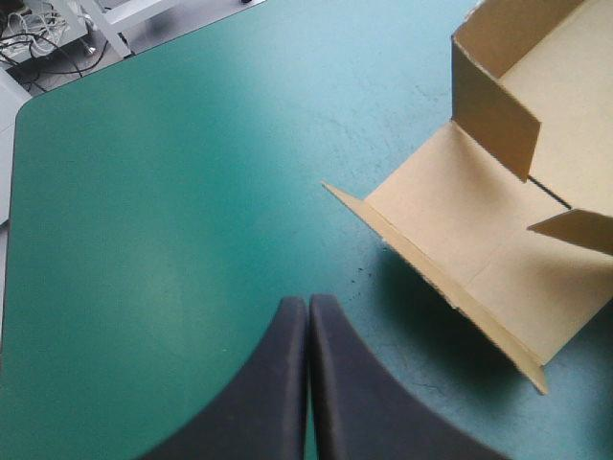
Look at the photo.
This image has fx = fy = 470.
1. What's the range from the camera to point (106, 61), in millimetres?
Roughly 2236 millimetres.
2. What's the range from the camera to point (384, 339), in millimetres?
Roughly 402 millimetres.
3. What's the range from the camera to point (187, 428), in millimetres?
Roughly 67 millimetres.
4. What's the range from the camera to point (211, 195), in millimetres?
Roughly 525 millimetres.
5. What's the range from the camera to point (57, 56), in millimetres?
Roughly 2252 millimetres.
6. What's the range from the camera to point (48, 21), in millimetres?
Roughly 2170 millimetres.
